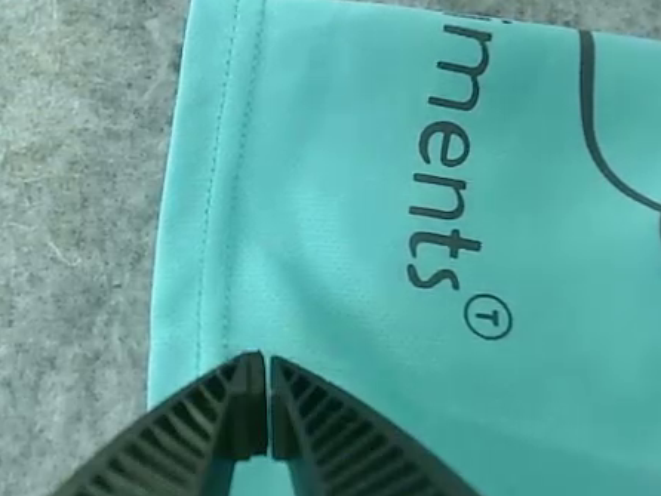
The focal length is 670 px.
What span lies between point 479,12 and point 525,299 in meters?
0.08

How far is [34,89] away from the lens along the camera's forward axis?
0.17 meters

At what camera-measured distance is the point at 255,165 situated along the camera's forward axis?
6.16 inches

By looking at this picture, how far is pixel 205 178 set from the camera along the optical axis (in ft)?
0.51

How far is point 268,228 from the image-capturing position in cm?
15.4

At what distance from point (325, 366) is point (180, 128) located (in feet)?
0.22

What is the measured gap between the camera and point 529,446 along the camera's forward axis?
14.7 centimetres

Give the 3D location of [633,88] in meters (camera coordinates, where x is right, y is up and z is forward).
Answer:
(0.073, 0.039, 0.166)

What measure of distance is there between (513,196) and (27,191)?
118mm

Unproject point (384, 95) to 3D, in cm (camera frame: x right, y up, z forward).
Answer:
(1.3, 3.7, 16.2)

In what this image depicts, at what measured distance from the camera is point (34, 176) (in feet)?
0.54

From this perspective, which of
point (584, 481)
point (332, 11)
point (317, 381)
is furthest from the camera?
point (332, 11)

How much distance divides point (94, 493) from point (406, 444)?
4.5cm

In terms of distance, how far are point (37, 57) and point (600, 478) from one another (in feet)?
0.55

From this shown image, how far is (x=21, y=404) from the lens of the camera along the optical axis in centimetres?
15.3

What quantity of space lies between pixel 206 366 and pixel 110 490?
2.18 inches

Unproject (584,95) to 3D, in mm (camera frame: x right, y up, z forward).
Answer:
(61, 37, 165)

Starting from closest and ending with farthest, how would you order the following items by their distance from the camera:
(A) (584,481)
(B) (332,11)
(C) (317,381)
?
(C) (317,381), (A) (584,481), (B) (332,11)

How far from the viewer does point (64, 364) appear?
15.6 centimetres

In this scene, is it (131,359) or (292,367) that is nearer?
(292,367)

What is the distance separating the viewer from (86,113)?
0.17 meters

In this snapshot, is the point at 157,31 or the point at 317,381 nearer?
the point at 317,381
